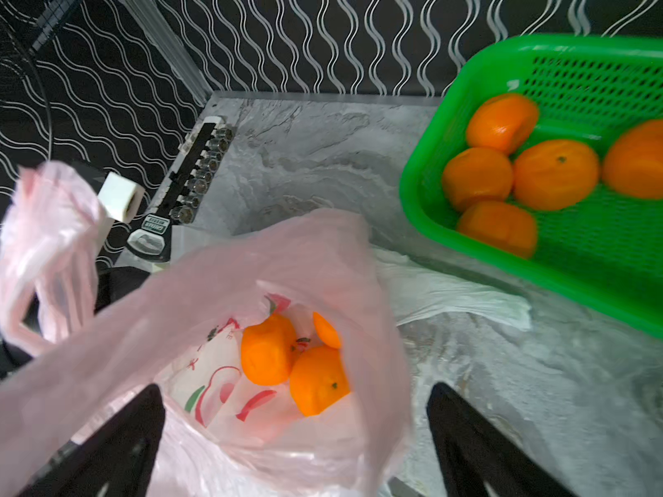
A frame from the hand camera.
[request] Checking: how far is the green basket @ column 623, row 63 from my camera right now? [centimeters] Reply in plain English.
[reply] Measured from the camera, the green basket @ column 623, row 63 is 33.1 centimeters away.
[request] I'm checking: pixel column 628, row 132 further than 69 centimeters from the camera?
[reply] No.
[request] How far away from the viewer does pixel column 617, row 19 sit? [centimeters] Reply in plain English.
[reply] The range from the camera to pixel column 617, row 19 is 36.3 centimeters.
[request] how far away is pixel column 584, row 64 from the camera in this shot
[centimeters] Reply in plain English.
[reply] Looking through the camera, pixel column 584, row 64 is about 34.7 centimeters away.
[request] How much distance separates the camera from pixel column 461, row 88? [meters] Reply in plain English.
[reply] Measured from the camera, pixel column 461, row 88 is 0.362 meters away.
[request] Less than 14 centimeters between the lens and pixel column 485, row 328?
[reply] No.
